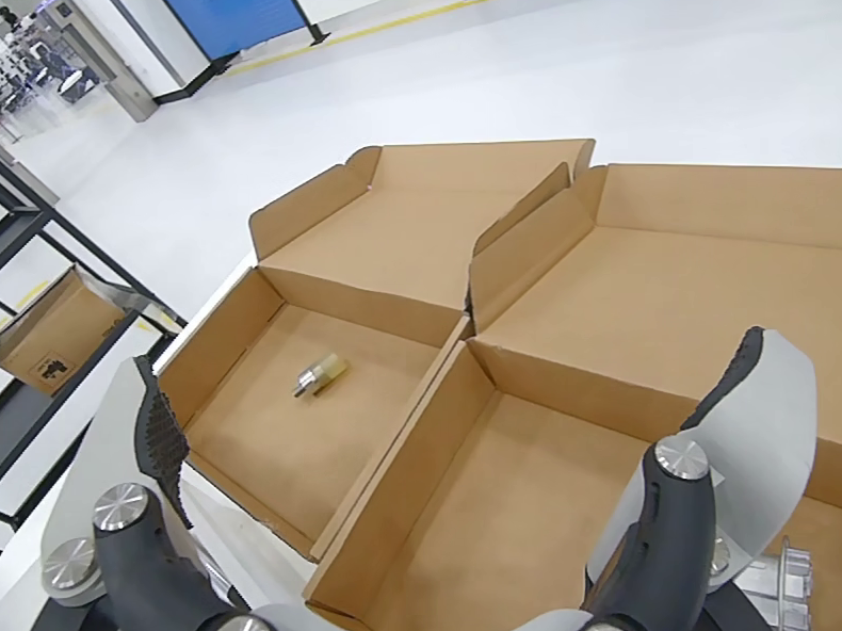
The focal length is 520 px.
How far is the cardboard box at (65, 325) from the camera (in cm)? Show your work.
Real size ~ 20.7 cm
Edge pixels: (38, 297), (93, 354)
Apparent size = sqrt((93 - 38)**2 + (354 - 297)**2) = 79 px
Distance from the camera = focal length * real size / apparent size = 520 * 20.7 / 79 = 136.3 cm
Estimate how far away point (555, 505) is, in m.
0.353
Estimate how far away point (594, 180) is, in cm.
48.4
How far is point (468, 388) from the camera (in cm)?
40.4
